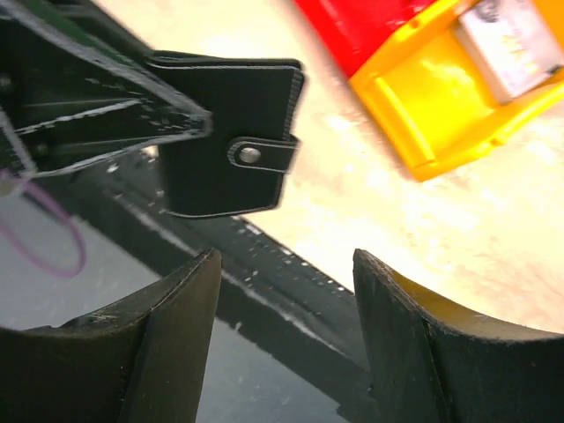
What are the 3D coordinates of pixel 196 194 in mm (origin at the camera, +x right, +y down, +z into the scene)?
(-56, -14, 207)

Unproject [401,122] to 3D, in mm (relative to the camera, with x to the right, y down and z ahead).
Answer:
(102, -85, 313)

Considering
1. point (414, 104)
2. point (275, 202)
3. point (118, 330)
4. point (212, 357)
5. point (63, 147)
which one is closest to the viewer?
point (118, 330)

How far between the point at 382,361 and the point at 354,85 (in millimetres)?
278

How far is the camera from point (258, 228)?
0.384 m

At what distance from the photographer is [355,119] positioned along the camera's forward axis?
359 mm

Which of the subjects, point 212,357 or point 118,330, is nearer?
point 118,330

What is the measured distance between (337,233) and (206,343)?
26.5 cm

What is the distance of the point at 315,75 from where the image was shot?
14.17 inches

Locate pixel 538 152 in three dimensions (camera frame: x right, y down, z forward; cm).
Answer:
(24.8, -6.4, 34.1)

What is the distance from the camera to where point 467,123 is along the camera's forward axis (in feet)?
1.129

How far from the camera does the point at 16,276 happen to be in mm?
419

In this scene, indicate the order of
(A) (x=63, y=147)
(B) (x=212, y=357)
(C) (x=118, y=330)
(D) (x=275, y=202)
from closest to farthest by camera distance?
(C) (x=118, y=330), (A) (x=63, y=147), (D) (x=275, y=202), (B) (x=212, y=357)

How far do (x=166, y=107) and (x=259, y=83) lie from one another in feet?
0.149

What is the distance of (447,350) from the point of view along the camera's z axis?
0.062 meters

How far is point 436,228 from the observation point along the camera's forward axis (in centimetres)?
36.0

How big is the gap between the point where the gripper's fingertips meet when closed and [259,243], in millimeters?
236

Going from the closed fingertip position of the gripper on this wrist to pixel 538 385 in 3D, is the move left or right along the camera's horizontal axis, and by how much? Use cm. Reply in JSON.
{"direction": "right", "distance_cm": 3.3}

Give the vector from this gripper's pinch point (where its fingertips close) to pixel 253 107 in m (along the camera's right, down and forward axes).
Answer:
(-0.017, -0.074, 0.028)

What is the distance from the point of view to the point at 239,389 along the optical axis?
39.7 centimetres

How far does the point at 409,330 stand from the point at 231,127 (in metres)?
0.139

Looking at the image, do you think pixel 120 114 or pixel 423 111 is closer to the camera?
pixel 120 114

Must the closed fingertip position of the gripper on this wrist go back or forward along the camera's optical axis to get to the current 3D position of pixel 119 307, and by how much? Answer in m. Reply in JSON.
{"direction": "back", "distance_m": 0.064}

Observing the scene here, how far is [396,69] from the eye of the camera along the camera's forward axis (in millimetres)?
343

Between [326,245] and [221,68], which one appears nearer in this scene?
[221,68]

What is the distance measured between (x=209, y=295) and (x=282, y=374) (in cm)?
30.3

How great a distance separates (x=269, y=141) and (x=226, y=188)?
4.0 cm
